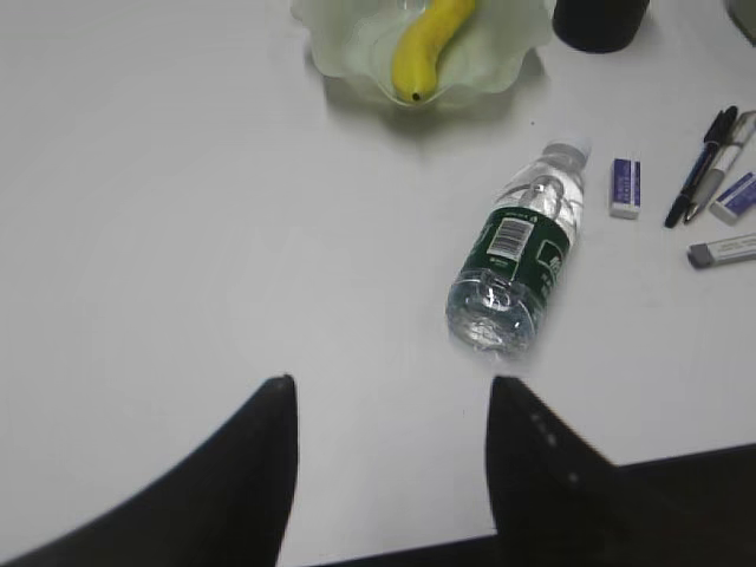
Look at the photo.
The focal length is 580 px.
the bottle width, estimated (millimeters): 56
